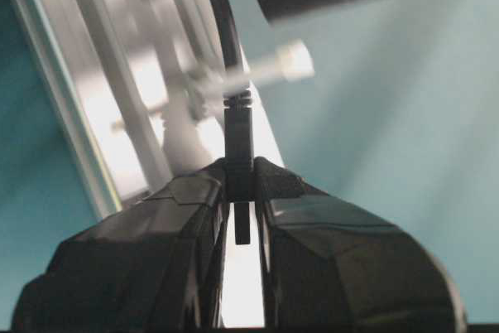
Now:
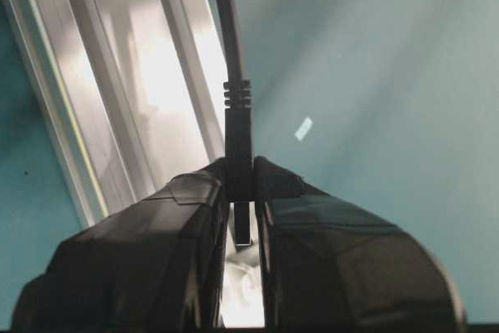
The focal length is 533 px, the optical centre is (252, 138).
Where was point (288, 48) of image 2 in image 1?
[351, 145]
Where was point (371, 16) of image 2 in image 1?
[433, 98]
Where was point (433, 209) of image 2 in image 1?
out of view
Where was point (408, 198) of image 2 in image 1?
[487, 284]
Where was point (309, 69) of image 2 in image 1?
[373, 164]
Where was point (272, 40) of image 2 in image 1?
[334, 139]
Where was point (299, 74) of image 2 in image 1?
[364, 171]
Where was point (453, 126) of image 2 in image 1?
out of view
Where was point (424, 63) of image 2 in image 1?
[492, 137]
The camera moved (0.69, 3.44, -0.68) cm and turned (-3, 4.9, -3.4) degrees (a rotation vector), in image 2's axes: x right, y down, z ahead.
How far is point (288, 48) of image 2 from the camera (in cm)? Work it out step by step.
Same point in image 1: (351, 145)
Lens distortion: small
Corrected for the turn = (351, 145) rotated by (3, -4.9, 3.4) degrees = (305, 122)
Parallax in y = 122 - 48 = 74 px
Pixels from centre = 122 - 138 = -16 px
Depth = (focal length * move down - pixels from centre * move ahead) / parallax = (533 * 3.44 - (-16) * (-0.68)) / 74 = (1833.52 - 10.88) / 74 = 1822.64 / 74 = 24.6 cm
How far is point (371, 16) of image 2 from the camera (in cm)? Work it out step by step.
Same point in image 1: (433, 98)
Lens distortion: small
Corrected for the turn = (433, 98) rotated by (3, -4.9, 3.4) degrees = (387, 80)
Parallax in y = 80 - 16 = 64 px
Pixels from centre = 80 - 138 = -58 px
Depth = (focal length * move down - pixels from centre * move ahead) / parallax = (533 * 3.44 - (-58) * (-0.68)) / 64 = (1833.52 - 39.44) / 64 = 1794.08 / 64 = 28.0 cm
